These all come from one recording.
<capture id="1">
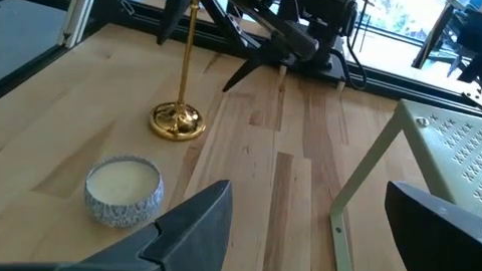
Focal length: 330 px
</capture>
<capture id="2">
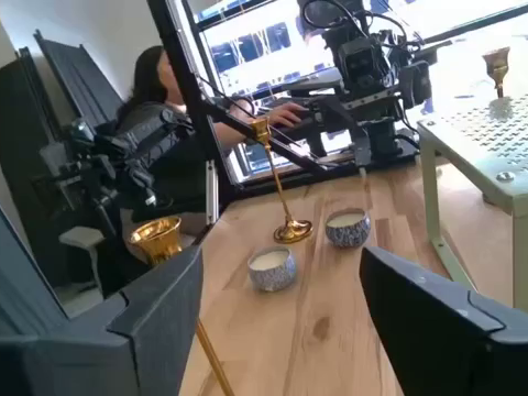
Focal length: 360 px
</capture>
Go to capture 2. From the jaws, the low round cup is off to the right as seen in the photo.
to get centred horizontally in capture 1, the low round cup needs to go right.
